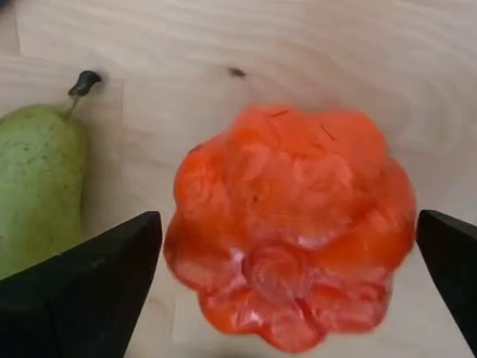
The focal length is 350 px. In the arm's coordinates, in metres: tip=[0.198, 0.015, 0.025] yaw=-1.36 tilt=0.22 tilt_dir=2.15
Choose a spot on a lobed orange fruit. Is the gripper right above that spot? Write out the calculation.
Lobed orange fruit: at (288, 225)
Going straight down, the gripper lands at: (288, 223)
Error right in the image: about 0.002 m
Error up in the image: about 0.011 m
Image right, in the arm's axes = (cos(yaw), sin(yaw)) = (cos(-1.36), sin(-1.36)) = (0.209, -0.978)
Image up, in the arm's axes = (-sin(yaw), cos(yaw)) = (0.978, 0.209)
Move = error right * image right + error up * image up = 0.002 * (0.209, -0.978) + 0.011 * (0.978, 0.209) = (0.011, 0.000) m
New position = tip + move = (0.198, 0.015) + (0.011, 0.000) = (0.209, 0.015) m
Length of the move = sqrt(0.011^2 + 0.000^2) = 0.011 m
Lined up (within 0.02 m)? 0.011 < 0.02, so yes
